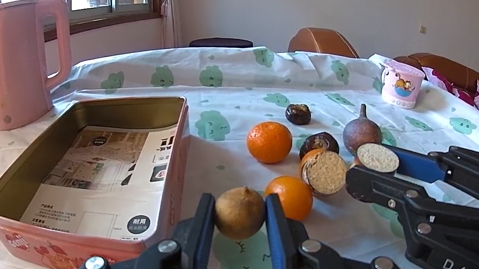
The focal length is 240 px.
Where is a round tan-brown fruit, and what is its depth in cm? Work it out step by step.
Position in the image: (240, 209)
Opposite edges: (239, 187), (239, 240)
Size in the image = 240 - 187 = 53 px
Actual size ≈ 2.5 cm
Distance from the camera = focal length × actual size / size in the image = 240 × 2.5 / 53 = 11.3 cm
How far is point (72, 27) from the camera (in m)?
1.03
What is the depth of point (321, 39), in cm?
136.0
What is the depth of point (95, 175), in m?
0.20
